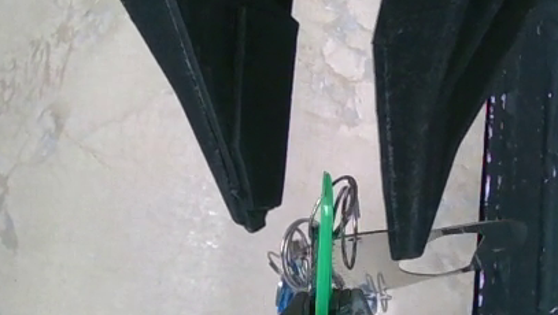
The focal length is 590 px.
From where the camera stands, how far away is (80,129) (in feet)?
1.717

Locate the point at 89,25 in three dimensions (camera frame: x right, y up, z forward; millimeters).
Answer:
(-162, 114, 551)

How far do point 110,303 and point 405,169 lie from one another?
1.328 feet

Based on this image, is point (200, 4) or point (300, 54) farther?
point (300, 54)

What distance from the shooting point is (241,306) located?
446mm

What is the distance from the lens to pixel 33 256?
49.9cm

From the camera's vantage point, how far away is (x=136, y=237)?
0.483 metres

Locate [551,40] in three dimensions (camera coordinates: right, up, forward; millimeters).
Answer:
(211, 91, 441)

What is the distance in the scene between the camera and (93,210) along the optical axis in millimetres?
498

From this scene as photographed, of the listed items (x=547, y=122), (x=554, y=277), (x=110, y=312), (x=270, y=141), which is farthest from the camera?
(x=110, y=312)

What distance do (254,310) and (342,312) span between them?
1.097 ft

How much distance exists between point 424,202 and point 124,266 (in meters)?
0.395

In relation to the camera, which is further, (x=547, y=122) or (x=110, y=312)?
(x=110, y=312)

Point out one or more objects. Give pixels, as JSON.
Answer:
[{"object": "green key tag", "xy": [324, 251]}]

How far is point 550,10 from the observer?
0.448 m

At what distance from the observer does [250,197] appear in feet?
0.468

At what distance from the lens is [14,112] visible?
0.543 meters

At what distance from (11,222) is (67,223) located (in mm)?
50
